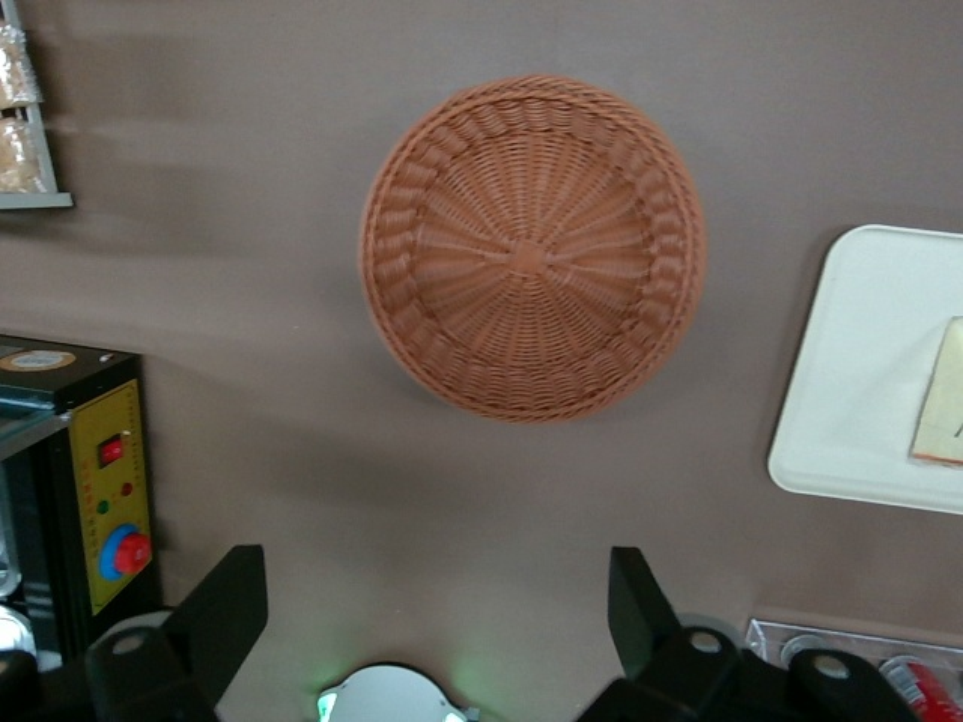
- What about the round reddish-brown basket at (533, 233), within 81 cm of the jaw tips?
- Yes
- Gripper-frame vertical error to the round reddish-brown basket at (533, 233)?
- 11.2 cm up
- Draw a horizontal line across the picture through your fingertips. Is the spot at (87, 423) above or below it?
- Above
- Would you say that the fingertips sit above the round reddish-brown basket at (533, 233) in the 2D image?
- No
